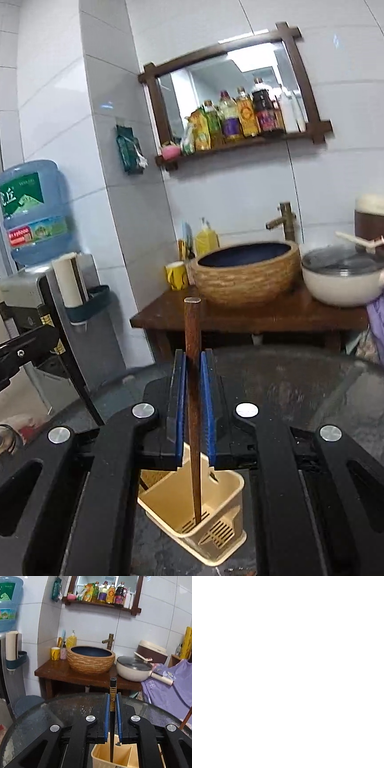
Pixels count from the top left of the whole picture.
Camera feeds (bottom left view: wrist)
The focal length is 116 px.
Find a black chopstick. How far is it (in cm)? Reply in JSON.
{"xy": [112, 690], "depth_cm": 11.8}
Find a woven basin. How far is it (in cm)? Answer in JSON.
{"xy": [90, 659], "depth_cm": 74.4}
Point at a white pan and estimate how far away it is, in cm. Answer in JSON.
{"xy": [133, 668], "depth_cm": 78.4}
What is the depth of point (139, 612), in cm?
104.1
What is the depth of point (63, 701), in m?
0.50
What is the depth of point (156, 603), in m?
1.05
